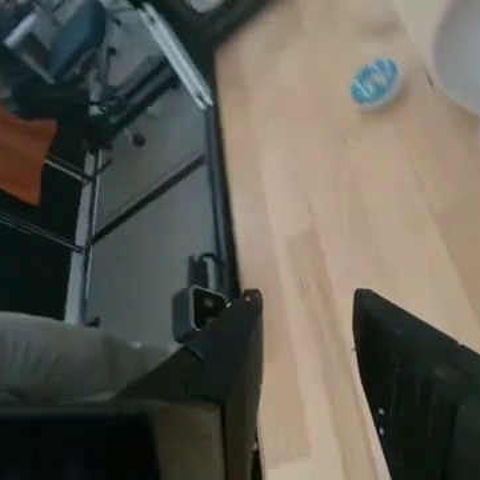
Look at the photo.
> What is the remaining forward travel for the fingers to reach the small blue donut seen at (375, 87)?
The small blue donut seen at (375, 87) is 31.3 cm ahead.
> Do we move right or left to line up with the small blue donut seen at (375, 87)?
Right!
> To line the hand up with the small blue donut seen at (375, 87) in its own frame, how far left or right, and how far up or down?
Aligning the claw with the small blue donut seen at (375, 87) in the gripper frame takes 7.9 cm to the right and 4.6 cm up.
